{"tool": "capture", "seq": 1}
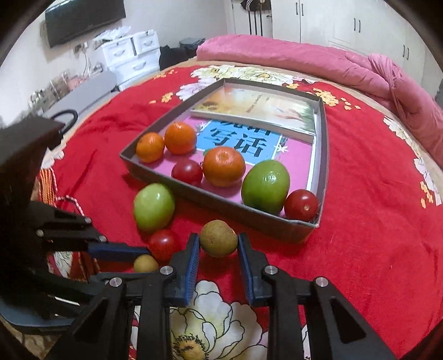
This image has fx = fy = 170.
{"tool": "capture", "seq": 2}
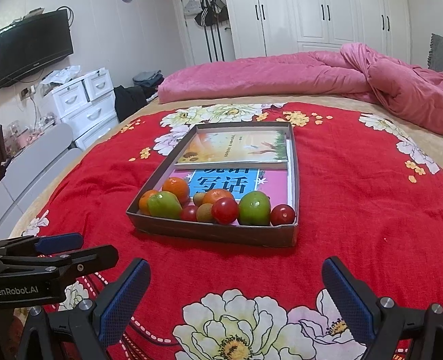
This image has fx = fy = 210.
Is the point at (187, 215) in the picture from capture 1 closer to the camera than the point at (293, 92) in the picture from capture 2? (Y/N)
Y.

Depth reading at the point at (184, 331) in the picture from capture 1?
0.102 m.

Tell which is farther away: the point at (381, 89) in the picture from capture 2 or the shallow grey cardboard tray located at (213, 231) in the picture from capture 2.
The point at (381, 89) in the picture from capture 2.

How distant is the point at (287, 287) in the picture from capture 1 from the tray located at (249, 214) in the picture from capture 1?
0.072 m.

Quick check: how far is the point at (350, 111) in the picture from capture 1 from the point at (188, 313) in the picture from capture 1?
0.440 m.

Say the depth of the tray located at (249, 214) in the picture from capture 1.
0.129 m.

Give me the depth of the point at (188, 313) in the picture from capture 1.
0.111 m.

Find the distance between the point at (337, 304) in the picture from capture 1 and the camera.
0.048 m.

